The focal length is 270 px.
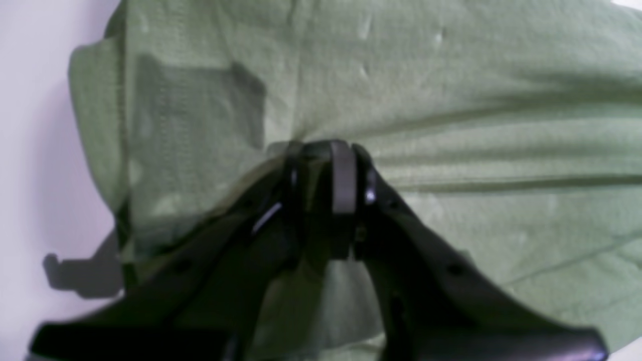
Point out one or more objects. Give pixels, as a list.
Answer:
- T-shirt (451, 101)
- worktop (30, 151)

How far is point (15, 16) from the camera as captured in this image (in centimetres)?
9.8

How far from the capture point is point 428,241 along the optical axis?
0.070 metres

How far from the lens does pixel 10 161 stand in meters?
0.103

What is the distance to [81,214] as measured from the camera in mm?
112

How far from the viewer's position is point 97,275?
0.116 m

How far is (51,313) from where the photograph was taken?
115 millimetres

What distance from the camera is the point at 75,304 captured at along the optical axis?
116 mm

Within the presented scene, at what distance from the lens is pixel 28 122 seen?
4.06 inches
